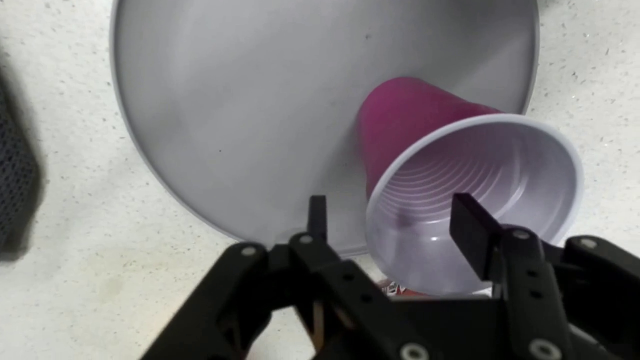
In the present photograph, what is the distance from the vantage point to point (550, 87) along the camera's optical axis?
255 mm

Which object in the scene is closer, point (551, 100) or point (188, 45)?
point (188, 45)

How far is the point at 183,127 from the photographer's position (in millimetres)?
253

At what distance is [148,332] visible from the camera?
35.5 centimetres

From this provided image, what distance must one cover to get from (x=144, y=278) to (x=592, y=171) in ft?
1.264

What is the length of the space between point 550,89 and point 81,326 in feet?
1.470

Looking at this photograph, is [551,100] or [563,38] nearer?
[563,38]

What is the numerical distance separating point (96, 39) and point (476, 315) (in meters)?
0.255

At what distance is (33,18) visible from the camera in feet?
0.719

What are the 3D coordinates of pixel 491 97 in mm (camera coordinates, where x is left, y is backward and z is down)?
(-116, -251, -54)

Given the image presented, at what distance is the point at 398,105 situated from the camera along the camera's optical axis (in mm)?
195

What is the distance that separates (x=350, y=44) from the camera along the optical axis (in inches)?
9.16

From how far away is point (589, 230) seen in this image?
0.319 m

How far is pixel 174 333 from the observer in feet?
0.267

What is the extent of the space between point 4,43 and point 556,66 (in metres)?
0.357

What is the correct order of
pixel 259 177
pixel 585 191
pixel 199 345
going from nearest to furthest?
pixel 199 345 → pixel 259 177 → pixel 585 191

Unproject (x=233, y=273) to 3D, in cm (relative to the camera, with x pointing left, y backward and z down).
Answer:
(2.5, -10.3, 2.8)

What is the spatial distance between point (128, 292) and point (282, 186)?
179 mm

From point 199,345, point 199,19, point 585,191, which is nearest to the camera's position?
point 199,345

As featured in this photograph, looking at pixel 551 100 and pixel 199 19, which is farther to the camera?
pixel 551 100

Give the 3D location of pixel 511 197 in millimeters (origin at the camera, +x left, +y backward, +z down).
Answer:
(-98, -190, 11)

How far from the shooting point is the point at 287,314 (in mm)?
353

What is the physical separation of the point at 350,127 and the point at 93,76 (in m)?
0.173
